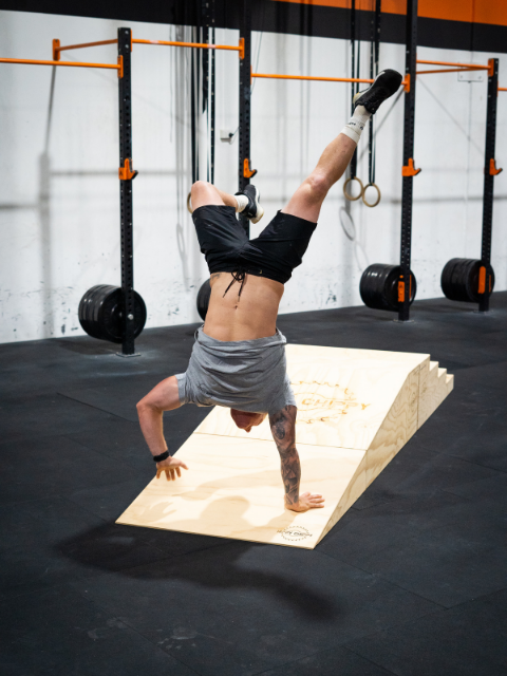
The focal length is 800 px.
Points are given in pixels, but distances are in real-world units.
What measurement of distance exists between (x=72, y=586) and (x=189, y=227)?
18.7 ft

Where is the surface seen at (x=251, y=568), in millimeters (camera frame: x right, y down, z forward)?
(-6, 835, 2910)

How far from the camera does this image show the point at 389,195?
9.48m

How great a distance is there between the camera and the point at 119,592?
8.93 feet

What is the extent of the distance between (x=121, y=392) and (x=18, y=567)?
2594 mm

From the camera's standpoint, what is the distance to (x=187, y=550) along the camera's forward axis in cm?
307

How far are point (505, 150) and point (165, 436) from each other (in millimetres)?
7689

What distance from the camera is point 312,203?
290 centimetres

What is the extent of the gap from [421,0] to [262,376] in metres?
7.82

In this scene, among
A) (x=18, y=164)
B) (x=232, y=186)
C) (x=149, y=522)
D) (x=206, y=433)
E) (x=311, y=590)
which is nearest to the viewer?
(x=311, y=590)

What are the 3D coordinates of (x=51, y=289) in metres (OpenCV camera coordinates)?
(-1.85, -0.44, 7.34)

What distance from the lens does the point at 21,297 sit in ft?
23.6

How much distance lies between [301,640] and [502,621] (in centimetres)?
65

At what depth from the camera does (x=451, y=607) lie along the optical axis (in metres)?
2.62

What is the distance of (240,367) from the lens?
2.93 m

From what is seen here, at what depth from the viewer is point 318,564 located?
2.95m

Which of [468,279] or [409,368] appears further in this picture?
[468,279]

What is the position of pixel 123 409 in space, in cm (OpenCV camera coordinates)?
(-81, 45, 502)

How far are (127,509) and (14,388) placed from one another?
2454mm

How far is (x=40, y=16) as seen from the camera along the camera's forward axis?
696 centimetres

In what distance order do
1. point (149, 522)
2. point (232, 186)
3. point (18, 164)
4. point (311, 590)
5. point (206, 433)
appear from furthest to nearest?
1. point (232, 186)
2. point (18, 164)
3. point (206, 433)
4. point (149, 522)
5. point (311, 590)

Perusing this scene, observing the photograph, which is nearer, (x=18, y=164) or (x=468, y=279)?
(x=18, y=164)

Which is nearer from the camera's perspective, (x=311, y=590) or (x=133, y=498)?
(x=311, y=590)
